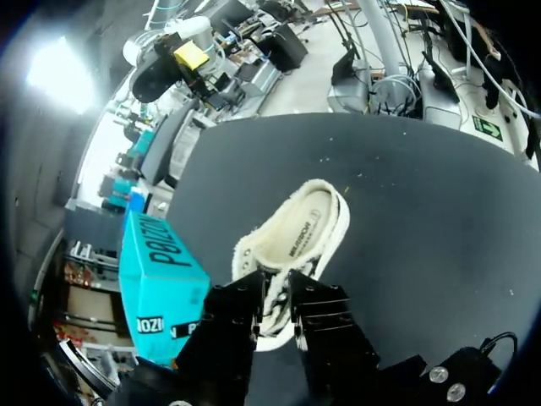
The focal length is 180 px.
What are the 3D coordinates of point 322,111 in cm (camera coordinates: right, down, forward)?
(35.0, -78.6, 124.3)

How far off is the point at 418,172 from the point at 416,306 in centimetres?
17.2

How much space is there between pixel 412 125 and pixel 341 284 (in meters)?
0.259

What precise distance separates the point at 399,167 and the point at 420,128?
0.276 feet

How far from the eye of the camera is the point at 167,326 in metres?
0.274

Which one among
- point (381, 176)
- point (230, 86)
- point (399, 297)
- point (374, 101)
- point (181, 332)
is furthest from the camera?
point (230, 86)

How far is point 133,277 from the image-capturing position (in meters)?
0.496

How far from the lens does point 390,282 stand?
0.565 ft

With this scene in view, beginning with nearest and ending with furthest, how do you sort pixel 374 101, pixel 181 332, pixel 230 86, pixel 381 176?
pixel 381 176, pixel 181 332, pixel 374 101, pixel 230 86

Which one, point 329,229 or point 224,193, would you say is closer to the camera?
point 329,229

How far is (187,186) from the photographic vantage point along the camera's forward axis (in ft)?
1.799

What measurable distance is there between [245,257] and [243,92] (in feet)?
7.625

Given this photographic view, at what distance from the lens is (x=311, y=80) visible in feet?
4.750

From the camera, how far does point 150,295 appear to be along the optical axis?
239 mm

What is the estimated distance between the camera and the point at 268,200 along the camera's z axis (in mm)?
318

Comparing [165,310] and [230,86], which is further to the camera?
[230,86]

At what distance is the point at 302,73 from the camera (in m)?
1.580

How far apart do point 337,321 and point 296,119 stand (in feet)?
1.172

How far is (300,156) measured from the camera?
30.3 cm

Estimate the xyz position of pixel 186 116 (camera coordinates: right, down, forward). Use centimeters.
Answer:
(-65.1, -65.9, 101.3)

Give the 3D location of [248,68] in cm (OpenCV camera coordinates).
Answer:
(-33.7, -155.3, 150.0)

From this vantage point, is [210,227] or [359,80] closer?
[210,227]

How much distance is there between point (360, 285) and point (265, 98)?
201.0 cm
